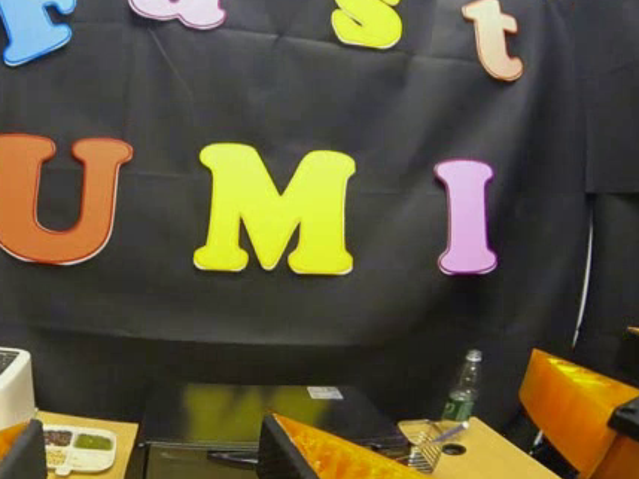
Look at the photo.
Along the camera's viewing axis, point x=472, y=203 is one hundred seventeen centimetres out.
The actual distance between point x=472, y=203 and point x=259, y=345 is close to sixty-five centimetres.
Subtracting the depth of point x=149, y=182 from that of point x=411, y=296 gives fifteen centimetres.
